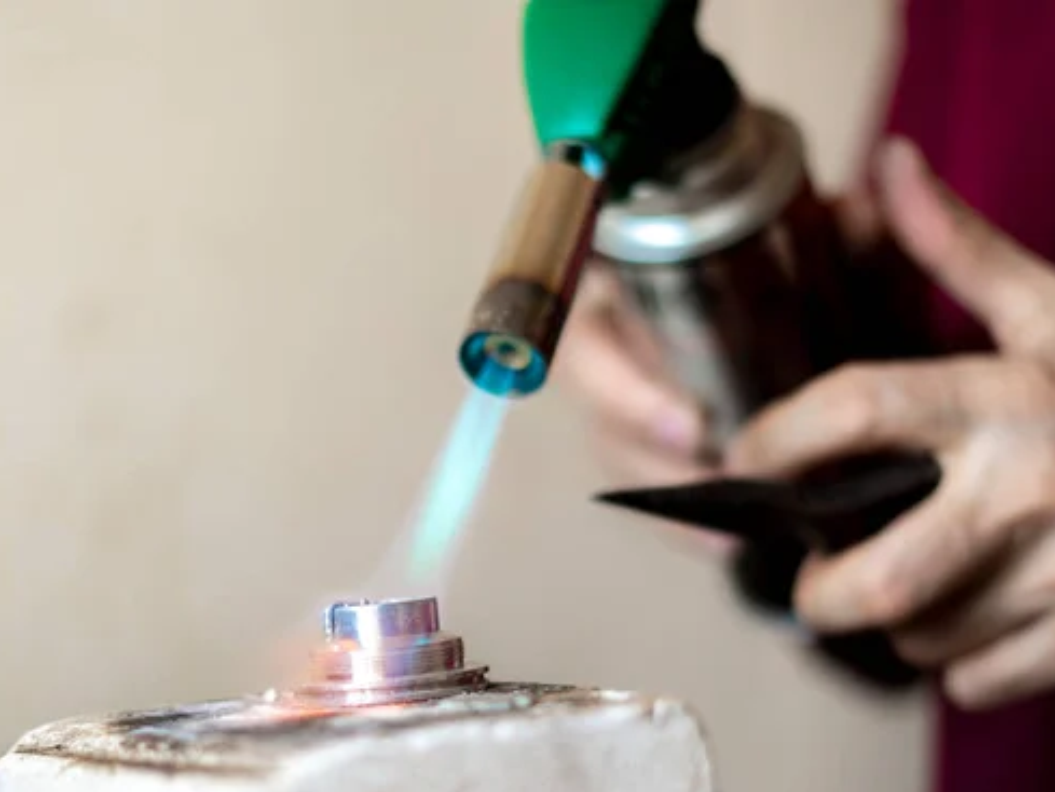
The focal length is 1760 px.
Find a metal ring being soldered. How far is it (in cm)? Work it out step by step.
Pixel: (382, 659)
Edge pixels: (277, 695), (462, 648)
Size in pixels = sqrt((462 - 277)^2 + (695 - 648)^2) = 191 px
Actual size ≈ 4.1 cm
Depth = focal length * actual size / size in pixels = 1760 * 4.1 / 191 = 37.8 cm
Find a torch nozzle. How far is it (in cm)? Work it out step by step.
Pixel: (533, 277)
Edge pixels: (492, 393), (579, 149)
Size in pixels = sqrt((579 - 492)^2 + (393 - 149)^2) = 259 px
Actual size ≈ 6.0 cm
Depth = focal length * actual size / size in pixels = 1760 * 6.0 / 259 = 40.8 cm
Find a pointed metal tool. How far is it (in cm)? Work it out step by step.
Pixel: (795, 503)
Edge pixels: (596, 499), (933, 490)
Size in pixels = sqrt((933 - 596)^2 + (499 - 490)^2) = 337 px
Actual size ≈ 10.3 cm
Depth = focal length * actual size / size in pixels = 1760 * 10.3 / 337 = 53.8 cm
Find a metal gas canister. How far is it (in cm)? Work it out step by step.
Pixel: (745, 294)
Edge pixels: (710, 139), (896, 678)
Size in pixels = sqrt((896 - 710)^2 + (678 - 139)^2) = 570 px
Actual size ≈ 17.3 cm
Depth = focal length * actual size / size in pixels = 1760 * 17.3 / 570 = 53.4 cm
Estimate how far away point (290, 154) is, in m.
0.687
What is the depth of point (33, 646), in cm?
61.2
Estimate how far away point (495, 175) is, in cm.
75.9
